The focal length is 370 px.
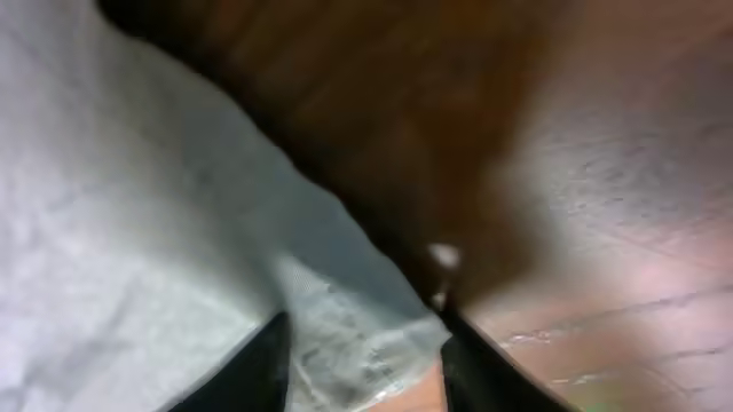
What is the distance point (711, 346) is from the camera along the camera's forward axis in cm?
8.7

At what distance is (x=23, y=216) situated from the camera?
0.086 metres

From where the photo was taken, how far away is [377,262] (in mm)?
82

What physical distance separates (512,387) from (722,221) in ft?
0.169

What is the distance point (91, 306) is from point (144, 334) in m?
0.016

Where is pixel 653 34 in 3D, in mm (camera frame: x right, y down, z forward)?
(43, -25, 54)

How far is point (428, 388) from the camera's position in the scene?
0.112 m

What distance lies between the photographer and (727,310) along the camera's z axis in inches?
3.15

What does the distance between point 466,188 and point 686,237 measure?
44 mm

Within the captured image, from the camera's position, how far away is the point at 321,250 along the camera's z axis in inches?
3.17

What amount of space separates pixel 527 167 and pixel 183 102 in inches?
2.53

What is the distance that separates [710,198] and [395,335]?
0.222 feet

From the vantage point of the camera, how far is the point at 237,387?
0.059 m

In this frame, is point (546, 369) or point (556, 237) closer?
point (556, 237)

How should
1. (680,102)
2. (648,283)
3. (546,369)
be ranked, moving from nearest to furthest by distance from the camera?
(680,102), (648,283), (546,369)

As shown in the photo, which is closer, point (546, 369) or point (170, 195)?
point (170, 195)

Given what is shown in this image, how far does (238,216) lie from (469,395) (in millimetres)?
58

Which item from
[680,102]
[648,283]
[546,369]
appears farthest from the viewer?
[546,369]

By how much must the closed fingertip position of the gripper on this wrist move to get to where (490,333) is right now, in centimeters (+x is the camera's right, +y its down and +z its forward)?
(3.3, -0.1, 0.1)

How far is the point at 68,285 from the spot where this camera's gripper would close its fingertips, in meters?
0.079

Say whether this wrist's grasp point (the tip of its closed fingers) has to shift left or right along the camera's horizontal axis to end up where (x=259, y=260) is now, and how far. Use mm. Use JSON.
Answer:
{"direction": "left", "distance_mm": 23}

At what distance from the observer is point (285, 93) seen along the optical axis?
6.8cm

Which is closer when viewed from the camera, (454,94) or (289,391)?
(454,94)

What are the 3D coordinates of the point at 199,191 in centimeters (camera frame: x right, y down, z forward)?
(-3.4, -0.3, 7.7)

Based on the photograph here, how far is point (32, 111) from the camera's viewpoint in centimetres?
7.1

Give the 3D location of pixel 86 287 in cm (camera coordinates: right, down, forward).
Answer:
(-7.3, 2.2, 9.7)
